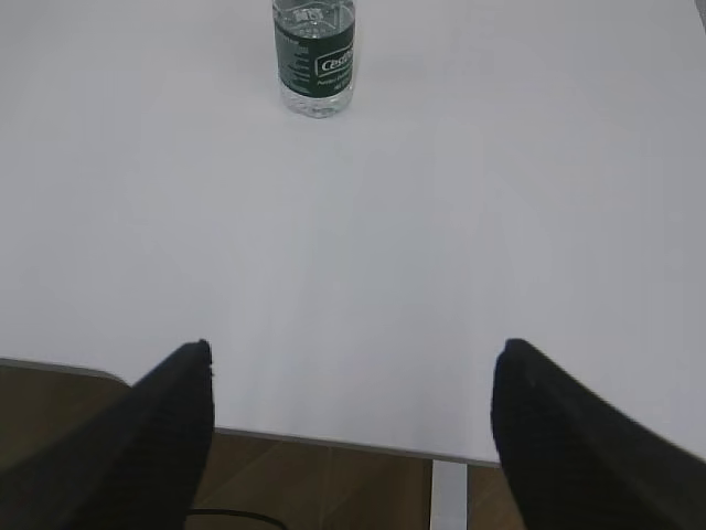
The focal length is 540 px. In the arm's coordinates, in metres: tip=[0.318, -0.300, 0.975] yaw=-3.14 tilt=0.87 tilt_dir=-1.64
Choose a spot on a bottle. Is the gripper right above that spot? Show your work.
Bottle: at (316, 53)
Spot straight below the gripper: (315, 445)
Gap right in the image: about -0.005 m
Gap up in the image: about 0.252 m
Image right, in the arm's axes = (cos(yaw), sin(yaw)) = (cos(-3.14), sin(-3.14)) = (-1.000, -0.002)
Image up, in the arm's axes = (-sin(yaw), cos(yaw)) = (0.002, -1.000)
Move = gap right * image right + gap up * image up = -0.005 * (-1.000, -0.002) + 0.252 * (0.002, -1.000) = (0.006, -0.252) m
Goal = tip + move = (0.318, -0.300) + (0.006, -0.252) = (0.324, -0.552) m
Length of the move = sqrt(0.006^2 + (-0.252)^2) = 0.252 m
Lined up (within 0.02 m)? 0.252 >= 0.02, so no
